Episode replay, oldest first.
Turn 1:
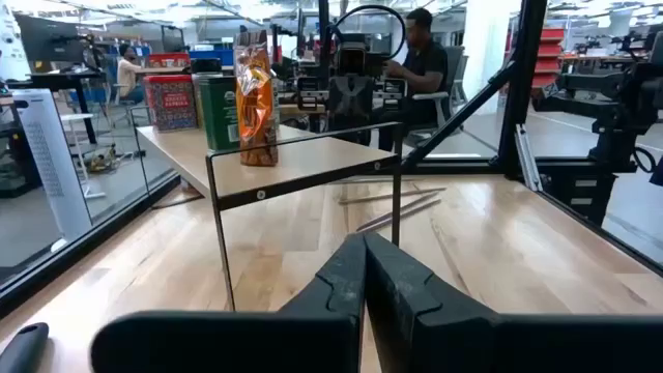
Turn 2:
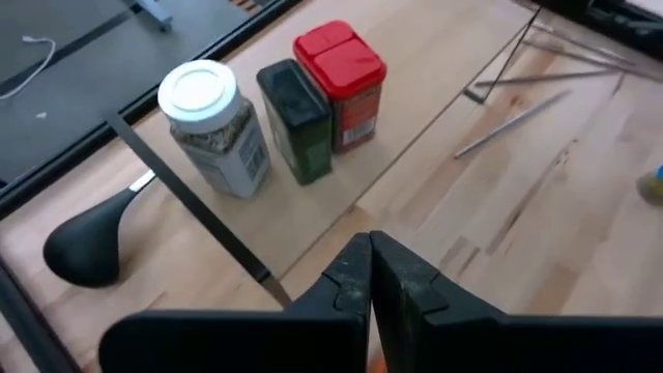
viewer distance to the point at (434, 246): 40.8 cm.
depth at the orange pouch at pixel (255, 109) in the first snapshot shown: 31.2 cm.
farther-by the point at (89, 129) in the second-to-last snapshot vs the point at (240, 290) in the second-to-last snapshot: 395.0 cm.
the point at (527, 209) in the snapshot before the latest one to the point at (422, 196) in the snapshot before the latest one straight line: 18.0 cm.
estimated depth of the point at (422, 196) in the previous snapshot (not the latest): 64.2 cm.
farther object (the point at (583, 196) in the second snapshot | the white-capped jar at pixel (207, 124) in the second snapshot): The point at (583, 196) in the second snapshot.
